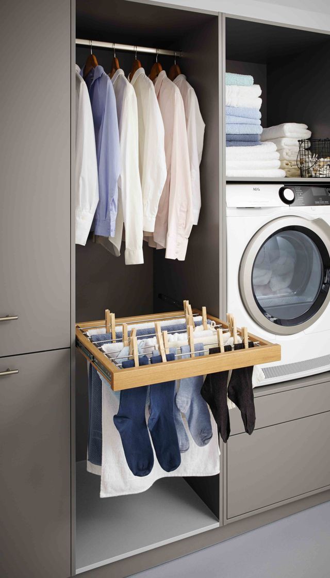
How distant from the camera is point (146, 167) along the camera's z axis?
1.88 meters

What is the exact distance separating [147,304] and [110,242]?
612 millimetres

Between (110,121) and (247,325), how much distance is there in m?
1.00

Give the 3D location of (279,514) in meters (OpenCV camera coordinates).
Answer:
(0.54, 1.07, 2.22)

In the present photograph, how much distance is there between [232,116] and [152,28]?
504 mm

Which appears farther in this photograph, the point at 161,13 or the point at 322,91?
the point at 322,91

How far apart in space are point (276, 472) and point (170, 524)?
1.72 ft

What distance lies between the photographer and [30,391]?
1647mm

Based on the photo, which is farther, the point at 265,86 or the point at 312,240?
the point at 265,86

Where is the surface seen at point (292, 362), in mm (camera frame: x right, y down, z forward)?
(588, 339, 2168)

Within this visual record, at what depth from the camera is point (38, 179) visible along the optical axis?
158 centimetres

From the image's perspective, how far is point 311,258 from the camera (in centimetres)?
221

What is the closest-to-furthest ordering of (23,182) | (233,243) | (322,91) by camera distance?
(23,182) → (233,243) → (322,91)

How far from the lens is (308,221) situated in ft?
6.95

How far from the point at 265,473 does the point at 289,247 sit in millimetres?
1025

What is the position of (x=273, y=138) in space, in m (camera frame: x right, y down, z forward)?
(0.54, -0.75, 2.35)

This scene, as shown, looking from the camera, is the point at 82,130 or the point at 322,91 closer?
the point at 82,130

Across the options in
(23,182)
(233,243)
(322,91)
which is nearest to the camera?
(23,182)

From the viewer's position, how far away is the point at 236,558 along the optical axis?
199 cm

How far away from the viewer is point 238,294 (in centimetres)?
200

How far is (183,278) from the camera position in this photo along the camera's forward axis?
2.27 metres

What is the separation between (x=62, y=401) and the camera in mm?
1703

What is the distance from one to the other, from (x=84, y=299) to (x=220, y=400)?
1132 mm
